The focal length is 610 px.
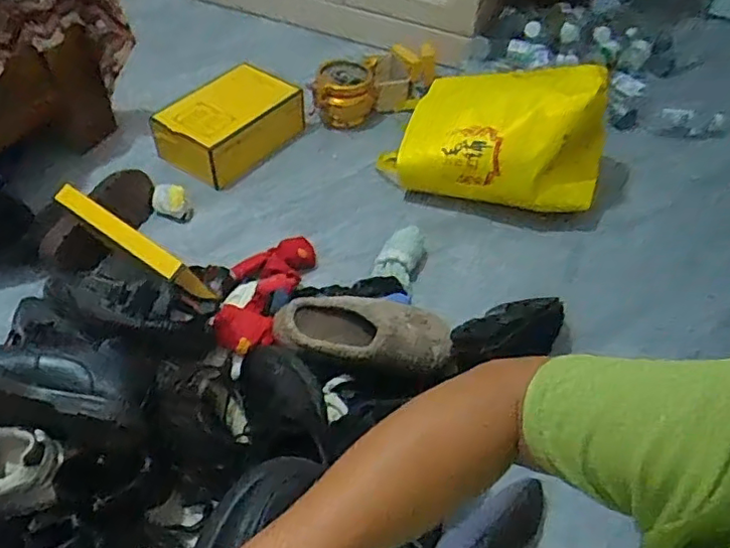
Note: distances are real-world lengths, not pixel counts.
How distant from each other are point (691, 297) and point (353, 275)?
629 millimetres

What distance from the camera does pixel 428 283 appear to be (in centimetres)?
108.9

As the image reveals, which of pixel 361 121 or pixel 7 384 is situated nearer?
pixel 7 384

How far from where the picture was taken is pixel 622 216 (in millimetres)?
1247

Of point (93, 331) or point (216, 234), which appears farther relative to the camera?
point (216, 234)

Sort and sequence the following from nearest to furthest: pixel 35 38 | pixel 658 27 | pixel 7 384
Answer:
pixel 7 384 → pixel 35 38 → pixel 658 27

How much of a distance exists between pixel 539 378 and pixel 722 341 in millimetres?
903

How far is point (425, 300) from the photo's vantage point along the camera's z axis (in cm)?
105.9

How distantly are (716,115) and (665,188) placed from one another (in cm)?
31.5

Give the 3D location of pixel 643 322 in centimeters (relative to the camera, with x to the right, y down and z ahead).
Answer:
(51.2, 9.0, 112.4)

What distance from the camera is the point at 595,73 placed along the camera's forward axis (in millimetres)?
1142

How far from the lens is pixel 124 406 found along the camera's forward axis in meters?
0.729

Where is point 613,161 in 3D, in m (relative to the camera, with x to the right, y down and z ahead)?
(0.536, -0.242, 1.320)

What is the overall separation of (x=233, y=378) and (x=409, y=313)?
279 millimetres

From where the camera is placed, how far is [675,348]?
1.104 meters

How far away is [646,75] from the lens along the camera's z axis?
1.516m

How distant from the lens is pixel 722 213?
4.140 feet

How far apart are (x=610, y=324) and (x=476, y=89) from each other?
51.1 cm

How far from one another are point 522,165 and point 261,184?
1.733 ft

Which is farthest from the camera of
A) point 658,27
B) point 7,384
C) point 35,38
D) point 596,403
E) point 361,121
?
point 658,27

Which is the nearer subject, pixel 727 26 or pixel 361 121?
pixel 361 121

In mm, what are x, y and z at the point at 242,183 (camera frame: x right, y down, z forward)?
(-257, -188, 1278)

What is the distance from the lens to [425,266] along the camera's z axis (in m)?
1.107
